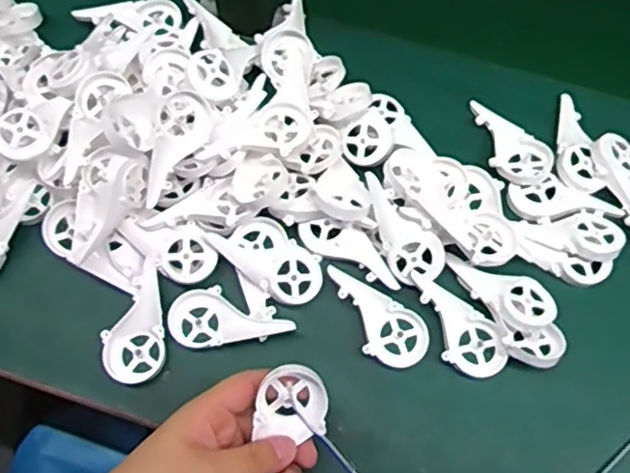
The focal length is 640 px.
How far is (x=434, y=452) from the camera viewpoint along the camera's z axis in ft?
1.52

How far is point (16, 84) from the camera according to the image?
527 millimetres

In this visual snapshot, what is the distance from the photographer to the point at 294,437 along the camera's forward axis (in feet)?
1.34

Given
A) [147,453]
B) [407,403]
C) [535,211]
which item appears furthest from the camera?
[535,211]

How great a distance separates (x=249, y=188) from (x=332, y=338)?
135 mm

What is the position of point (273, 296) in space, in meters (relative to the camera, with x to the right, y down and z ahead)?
(-0.032, 0.046, 0.489)

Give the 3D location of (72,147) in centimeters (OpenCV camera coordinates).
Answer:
(-18.7, -6.9, 49.2)

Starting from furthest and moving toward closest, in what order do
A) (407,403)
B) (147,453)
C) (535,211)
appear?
1. (535,211)
2. (407,403)
3. (147,453)

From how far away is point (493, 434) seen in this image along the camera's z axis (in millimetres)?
464

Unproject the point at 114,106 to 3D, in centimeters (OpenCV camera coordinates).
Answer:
(-15.0, -9.7, 47.8)

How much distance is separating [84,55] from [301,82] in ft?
0.58

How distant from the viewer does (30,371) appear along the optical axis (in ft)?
1.57

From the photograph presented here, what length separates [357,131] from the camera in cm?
53.6

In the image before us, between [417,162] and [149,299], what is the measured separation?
0.24 meters

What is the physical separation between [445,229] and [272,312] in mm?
148

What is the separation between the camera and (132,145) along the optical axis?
0.48 meters

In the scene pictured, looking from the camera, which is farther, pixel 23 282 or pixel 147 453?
pixel 23 282

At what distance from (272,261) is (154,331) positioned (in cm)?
10.3

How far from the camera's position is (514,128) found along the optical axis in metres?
0.55

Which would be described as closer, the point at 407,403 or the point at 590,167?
the point at 407,403

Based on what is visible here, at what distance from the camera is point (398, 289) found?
49.8 cm

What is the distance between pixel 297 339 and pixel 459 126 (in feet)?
0.77
